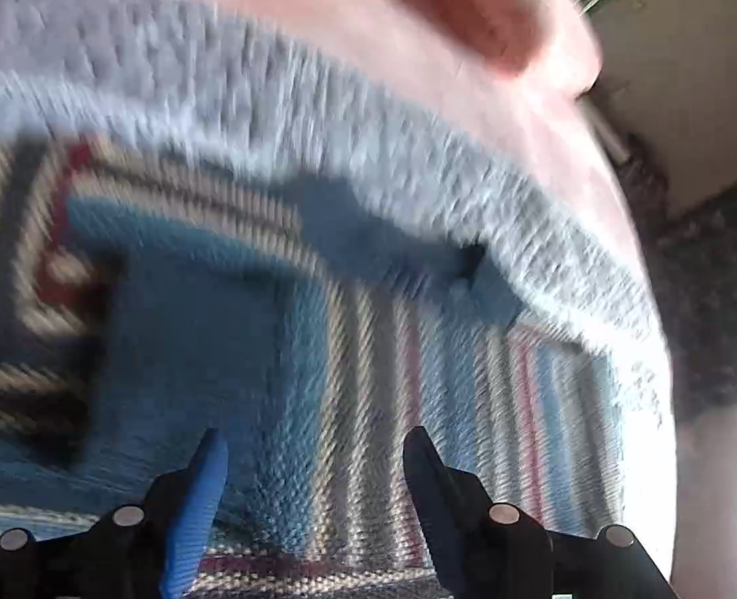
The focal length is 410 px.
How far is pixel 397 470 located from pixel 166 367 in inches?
5.04

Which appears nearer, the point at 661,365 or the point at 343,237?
the point at 343,237

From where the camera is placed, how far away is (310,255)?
0.716 ft

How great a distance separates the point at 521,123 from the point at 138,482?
2.038ft

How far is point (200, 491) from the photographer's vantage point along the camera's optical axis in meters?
0.083

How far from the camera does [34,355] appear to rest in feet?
0.382

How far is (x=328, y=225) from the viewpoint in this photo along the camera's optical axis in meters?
0.235

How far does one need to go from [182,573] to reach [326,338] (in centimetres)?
14.6

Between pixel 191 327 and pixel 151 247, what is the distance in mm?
42

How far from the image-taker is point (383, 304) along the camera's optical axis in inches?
9.36

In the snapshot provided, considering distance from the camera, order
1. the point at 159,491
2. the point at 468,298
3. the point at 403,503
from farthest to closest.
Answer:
the point at 468,298
the point at 403,503
the point at 159,491

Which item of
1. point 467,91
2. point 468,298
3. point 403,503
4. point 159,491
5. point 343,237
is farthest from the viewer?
point 467,91

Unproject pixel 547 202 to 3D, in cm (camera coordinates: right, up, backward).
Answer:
(22.7, 12.4, -47.6)

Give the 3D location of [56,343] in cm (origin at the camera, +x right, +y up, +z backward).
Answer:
(-11.9, -1.5, -12.4)

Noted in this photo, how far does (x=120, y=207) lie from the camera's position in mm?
160

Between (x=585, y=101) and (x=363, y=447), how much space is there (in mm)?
1628

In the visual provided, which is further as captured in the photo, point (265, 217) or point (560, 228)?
point (560, 228)

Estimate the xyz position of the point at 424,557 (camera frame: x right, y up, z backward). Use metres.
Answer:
(0.035, -0.141, -0.194)

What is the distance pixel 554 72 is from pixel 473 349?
574mm

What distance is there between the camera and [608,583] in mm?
56

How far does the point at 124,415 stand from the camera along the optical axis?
0.133m

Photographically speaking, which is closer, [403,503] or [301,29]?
[403,503]

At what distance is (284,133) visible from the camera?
0.246 metres
